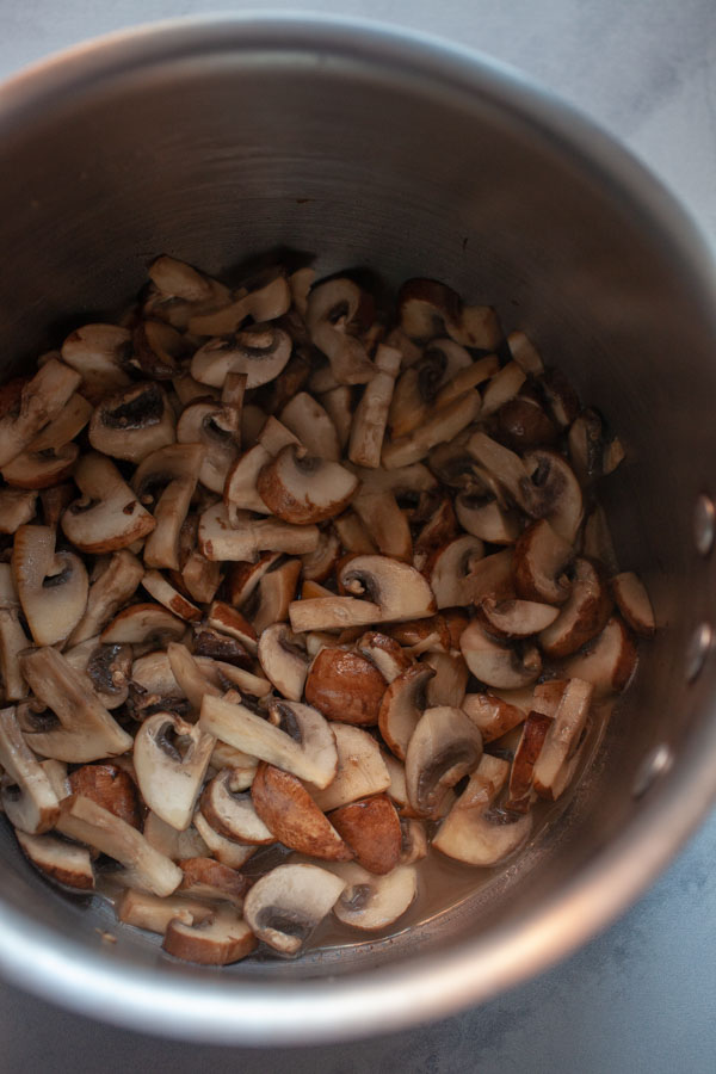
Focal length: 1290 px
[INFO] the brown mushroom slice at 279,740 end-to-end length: 4.3 cm
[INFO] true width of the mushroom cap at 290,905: 2.8 cm
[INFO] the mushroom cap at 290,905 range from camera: 37.4 cm
